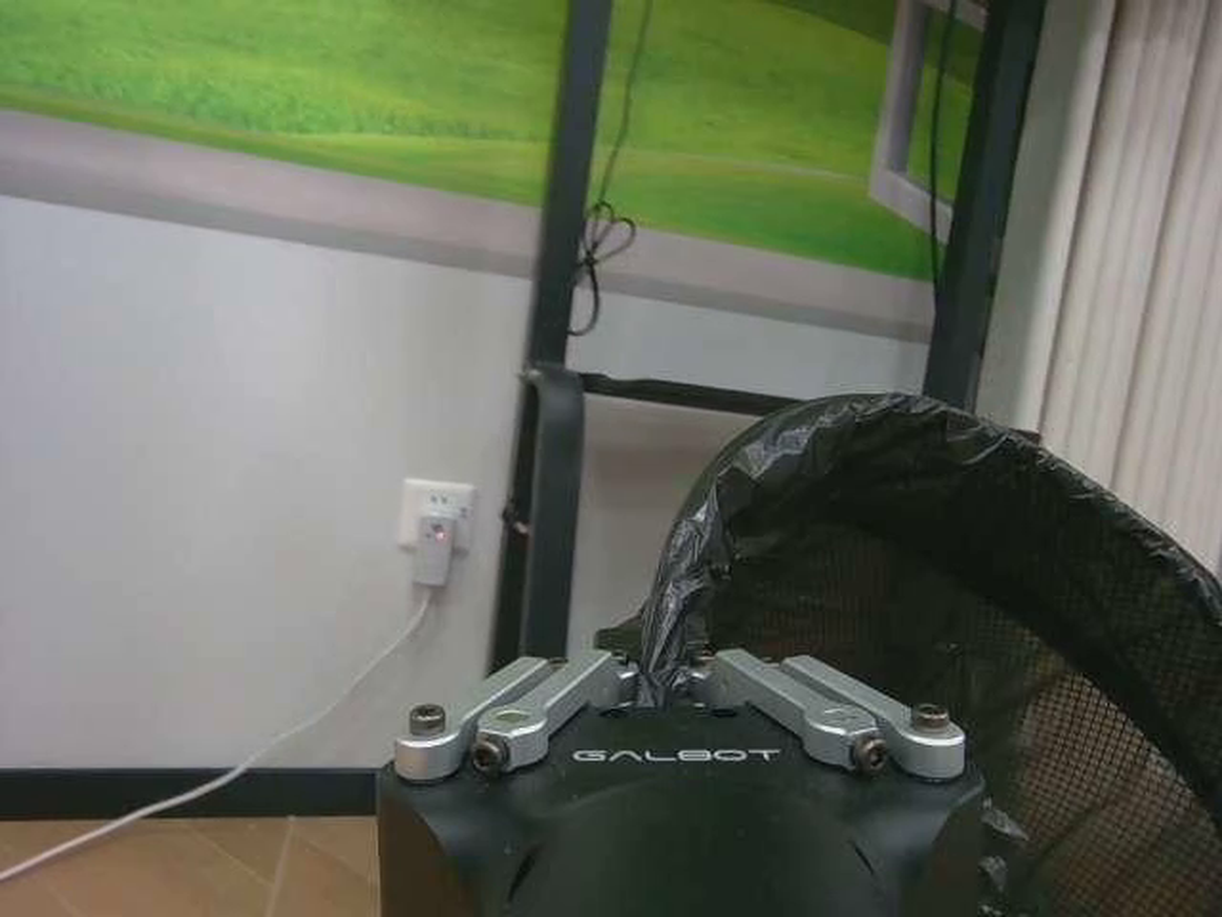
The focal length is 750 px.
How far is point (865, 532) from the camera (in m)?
0.289
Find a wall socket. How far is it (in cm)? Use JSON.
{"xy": [426, 497], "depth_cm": 91.5}
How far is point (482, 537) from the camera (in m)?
0.945
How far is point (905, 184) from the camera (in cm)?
102.0
